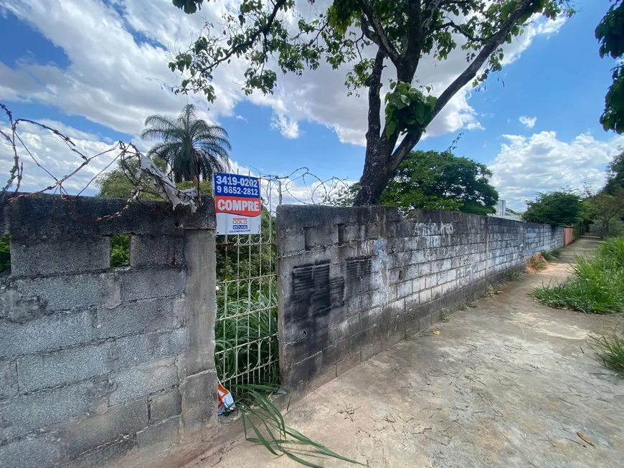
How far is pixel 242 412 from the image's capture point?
187 cm

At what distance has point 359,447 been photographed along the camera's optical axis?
1.80 meters

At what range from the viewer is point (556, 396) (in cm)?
236

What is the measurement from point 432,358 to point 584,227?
108 ft

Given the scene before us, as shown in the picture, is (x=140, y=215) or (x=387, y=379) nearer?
(x=140, y=215)

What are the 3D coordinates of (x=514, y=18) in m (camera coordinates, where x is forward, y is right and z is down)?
(3.75, 2.62, -2.80)

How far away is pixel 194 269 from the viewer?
1671 millimetres

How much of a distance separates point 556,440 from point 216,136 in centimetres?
1761

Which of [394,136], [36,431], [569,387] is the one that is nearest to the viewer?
[36,431]

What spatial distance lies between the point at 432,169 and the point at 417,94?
14105 millimetres

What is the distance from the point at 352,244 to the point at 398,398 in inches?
51.7

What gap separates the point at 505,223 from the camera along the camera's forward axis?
22.1 ft

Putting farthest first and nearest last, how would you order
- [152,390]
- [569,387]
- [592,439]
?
[569,387] → [592,439] → [152,390]

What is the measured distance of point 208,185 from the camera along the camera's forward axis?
15.3 feet

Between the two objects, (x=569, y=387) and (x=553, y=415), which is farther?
(x=569, y=387)

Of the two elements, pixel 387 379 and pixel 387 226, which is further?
pixel 387 226

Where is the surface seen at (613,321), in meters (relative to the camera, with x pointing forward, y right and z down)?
(4.23, 4.40, 1.28)

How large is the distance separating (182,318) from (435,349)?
275cm

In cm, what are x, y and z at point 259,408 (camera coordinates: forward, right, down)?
(195, -35, 117)

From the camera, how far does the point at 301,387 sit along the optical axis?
2270 millimetres

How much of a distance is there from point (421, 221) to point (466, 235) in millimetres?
1679

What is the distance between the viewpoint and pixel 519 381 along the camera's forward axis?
8.48ft

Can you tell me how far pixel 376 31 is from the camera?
376 cm
